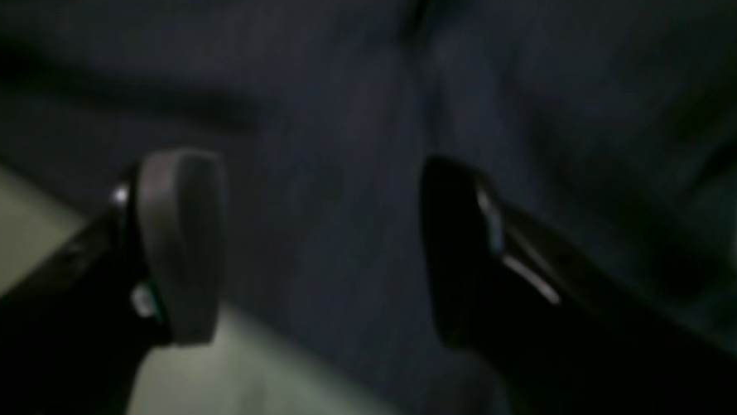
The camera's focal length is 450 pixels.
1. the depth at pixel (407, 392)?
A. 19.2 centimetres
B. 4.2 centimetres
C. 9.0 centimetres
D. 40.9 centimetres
A
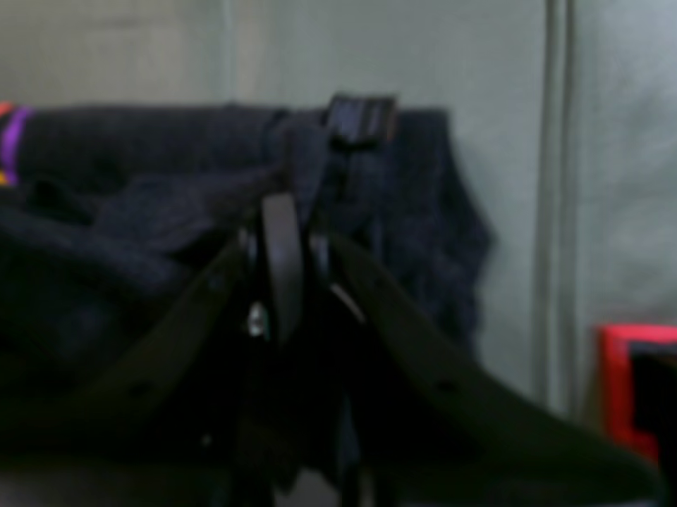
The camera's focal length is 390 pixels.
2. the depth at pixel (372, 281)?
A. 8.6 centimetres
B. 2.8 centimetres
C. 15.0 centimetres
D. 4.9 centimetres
A
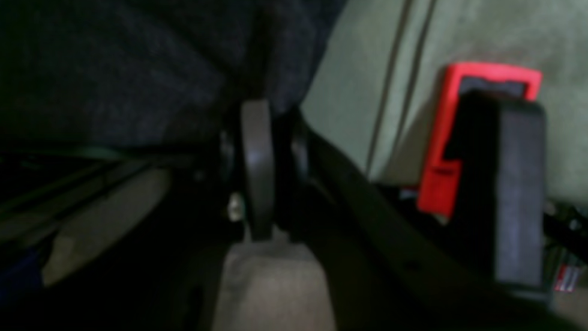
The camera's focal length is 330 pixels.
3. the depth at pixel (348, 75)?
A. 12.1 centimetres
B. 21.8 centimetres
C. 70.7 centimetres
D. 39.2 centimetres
A
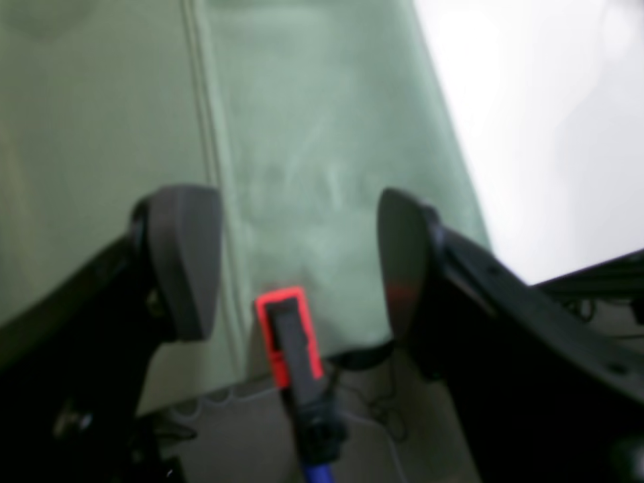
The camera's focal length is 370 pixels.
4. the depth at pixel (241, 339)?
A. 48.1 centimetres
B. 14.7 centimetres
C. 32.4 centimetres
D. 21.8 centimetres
D
